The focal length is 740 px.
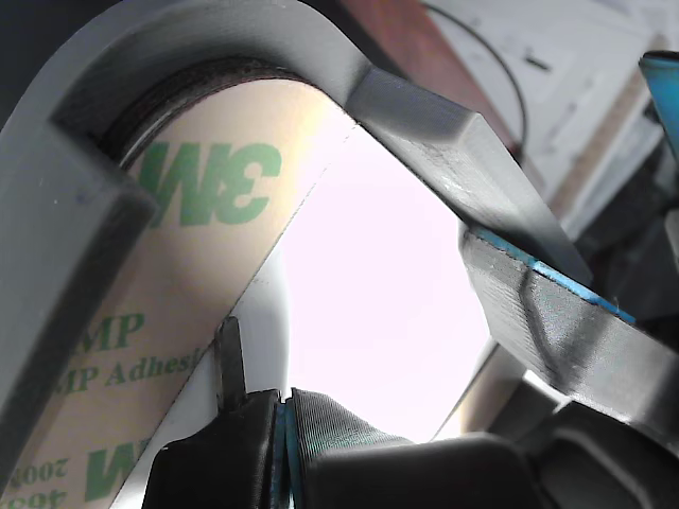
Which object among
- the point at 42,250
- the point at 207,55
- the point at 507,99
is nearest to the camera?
the point at 42,250

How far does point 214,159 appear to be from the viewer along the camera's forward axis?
0.304 ft

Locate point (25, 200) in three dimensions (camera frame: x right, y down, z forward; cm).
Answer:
(-3.7, -0.8, 7.4)

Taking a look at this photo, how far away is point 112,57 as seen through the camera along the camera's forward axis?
81 millimetres

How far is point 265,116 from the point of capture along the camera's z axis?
3.75 inches

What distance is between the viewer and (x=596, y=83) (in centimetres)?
175.9

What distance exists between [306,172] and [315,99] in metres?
0.012

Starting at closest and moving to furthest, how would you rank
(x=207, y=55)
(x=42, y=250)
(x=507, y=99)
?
(x=42, y=250) < (x=207, y=55) < (x=507, y=99)

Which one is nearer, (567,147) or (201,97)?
(201,97)

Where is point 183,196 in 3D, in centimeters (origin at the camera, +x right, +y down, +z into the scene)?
(-2.2, -1.0, 9.2)

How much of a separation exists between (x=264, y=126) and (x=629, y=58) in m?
1.960

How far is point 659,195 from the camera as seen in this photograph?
2.195 meters

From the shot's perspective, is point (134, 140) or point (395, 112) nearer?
point (134, 140)

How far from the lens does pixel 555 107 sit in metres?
1.720

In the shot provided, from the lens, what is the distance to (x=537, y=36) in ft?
5.706

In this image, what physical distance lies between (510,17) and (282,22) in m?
1.754

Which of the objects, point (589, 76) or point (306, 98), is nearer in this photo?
point (306, 98)

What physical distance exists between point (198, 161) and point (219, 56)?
0.015m

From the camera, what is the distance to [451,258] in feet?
0.495

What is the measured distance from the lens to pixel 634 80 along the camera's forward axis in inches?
69.96

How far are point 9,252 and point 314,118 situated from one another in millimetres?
48

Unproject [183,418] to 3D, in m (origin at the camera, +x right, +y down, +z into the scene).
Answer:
(-0.028, 0.024, 0.116)
